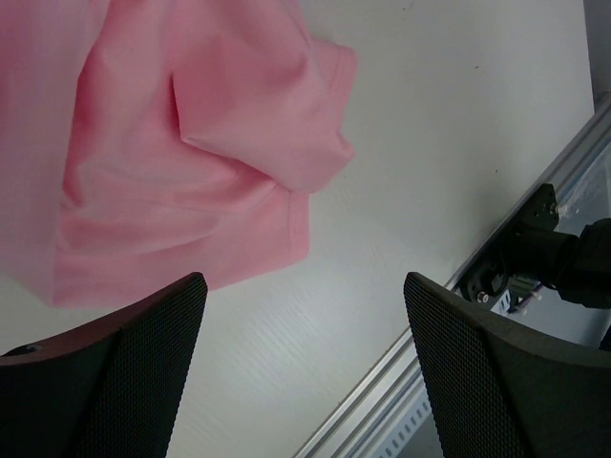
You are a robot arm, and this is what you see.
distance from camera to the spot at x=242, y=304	28.2 centimetres
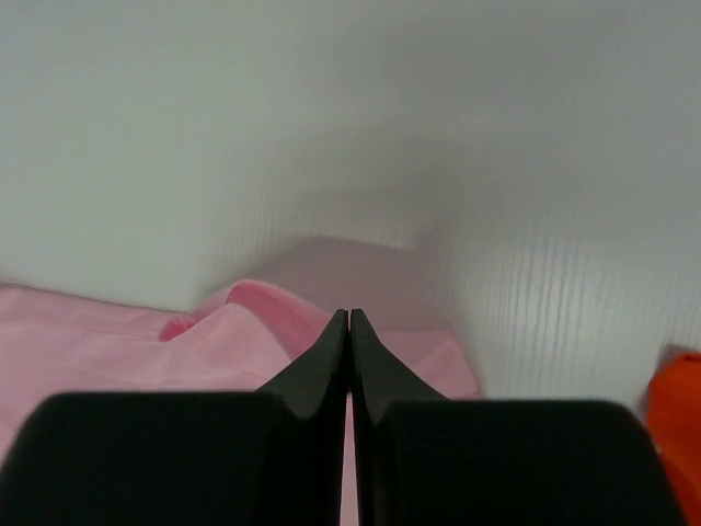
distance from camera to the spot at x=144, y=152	26.9 centimetres
